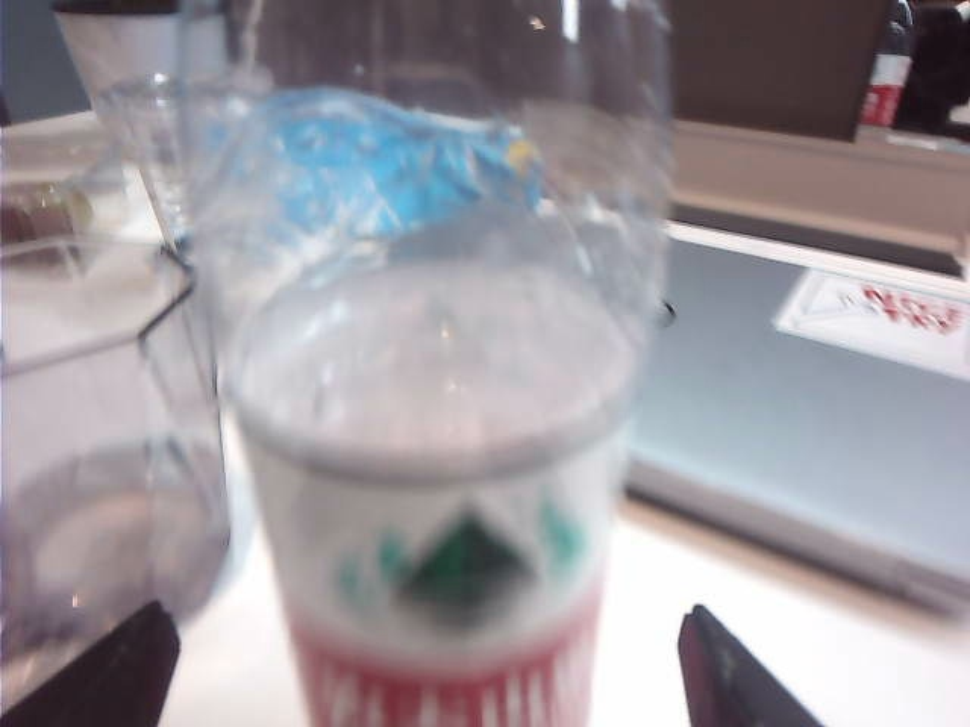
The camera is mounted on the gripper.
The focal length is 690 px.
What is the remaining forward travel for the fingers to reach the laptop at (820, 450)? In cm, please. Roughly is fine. Still 14 cm.
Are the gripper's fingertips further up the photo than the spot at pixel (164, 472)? No.
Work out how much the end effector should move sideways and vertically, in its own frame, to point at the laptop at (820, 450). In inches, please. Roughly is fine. Go 5 in right and 3 in down.
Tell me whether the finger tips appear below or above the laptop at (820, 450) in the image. The finger tips appear below the laptop at (820, 450) in the image.
